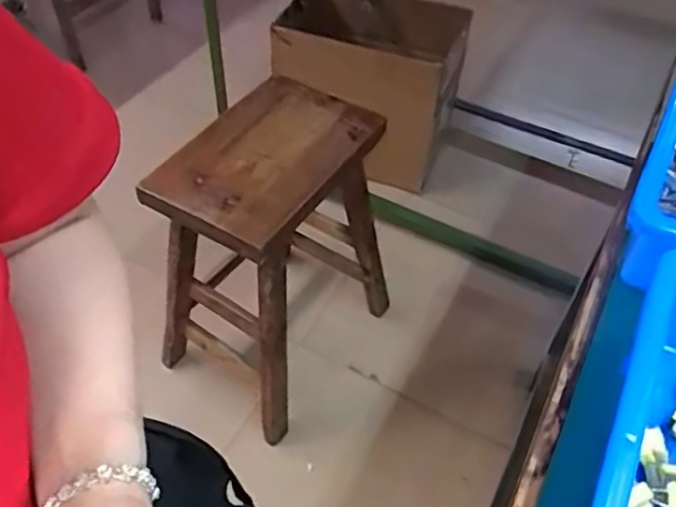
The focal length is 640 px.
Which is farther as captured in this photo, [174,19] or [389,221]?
[174,19]

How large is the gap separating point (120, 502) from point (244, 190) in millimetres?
593

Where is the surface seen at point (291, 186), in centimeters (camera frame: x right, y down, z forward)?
(-6.1, -8.8, 84.0)

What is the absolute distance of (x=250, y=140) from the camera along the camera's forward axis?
2.914 ft

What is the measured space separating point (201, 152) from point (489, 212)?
76.3 cm

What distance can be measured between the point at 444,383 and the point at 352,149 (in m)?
0.50

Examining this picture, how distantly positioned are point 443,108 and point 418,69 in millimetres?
227

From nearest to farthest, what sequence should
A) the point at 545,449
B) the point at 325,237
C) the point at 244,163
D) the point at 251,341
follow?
1. the point at 545,449
2. the point at 244,163
3. the point at 251,341
4. the point at 325,237

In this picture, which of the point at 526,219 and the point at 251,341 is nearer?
the point at 251,341

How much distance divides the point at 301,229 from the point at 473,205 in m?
0.44

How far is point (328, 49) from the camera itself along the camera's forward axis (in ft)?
4.17

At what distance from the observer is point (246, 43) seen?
4.244 feet

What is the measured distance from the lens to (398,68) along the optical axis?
1.26 metres

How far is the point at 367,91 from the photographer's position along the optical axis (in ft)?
4.20

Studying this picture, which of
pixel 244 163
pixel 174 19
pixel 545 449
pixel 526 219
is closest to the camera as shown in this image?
pixel 545 449

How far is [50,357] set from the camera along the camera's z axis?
315 millimetres

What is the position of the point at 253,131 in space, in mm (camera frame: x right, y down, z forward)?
(-119, -172, 904)

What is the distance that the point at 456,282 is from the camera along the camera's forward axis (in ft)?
4.27

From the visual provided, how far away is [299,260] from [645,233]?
964 millimetres

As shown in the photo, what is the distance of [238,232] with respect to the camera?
77.9 centimetres

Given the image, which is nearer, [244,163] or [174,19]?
[244,163]

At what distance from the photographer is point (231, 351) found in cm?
104.2

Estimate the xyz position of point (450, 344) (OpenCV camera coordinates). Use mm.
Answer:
(214, 174, 1228)
